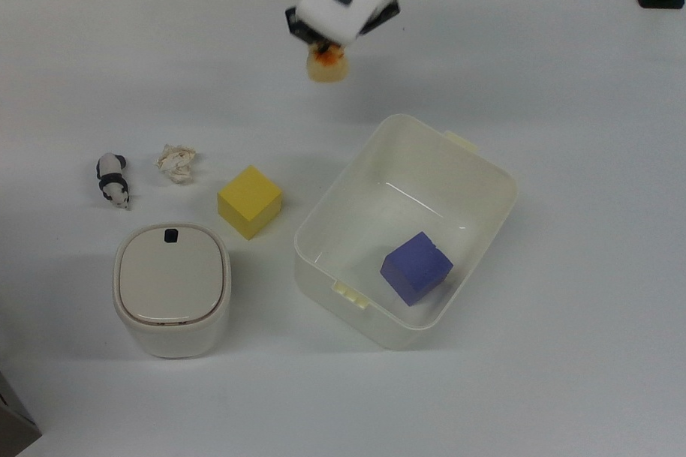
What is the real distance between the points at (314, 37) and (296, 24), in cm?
4.4
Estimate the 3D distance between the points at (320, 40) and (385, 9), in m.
0.085
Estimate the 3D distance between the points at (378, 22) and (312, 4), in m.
0.182
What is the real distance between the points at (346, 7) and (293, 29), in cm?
13.3
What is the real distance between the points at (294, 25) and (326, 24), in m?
0.123
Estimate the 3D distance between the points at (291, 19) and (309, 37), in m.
0.042
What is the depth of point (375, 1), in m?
0.610
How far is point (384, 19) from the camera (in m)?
0.763
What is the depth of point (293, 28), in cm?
73.3
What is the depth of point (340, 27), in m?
0.615
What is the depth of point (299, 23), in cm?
73.5
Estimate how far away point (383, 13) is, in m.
0.751
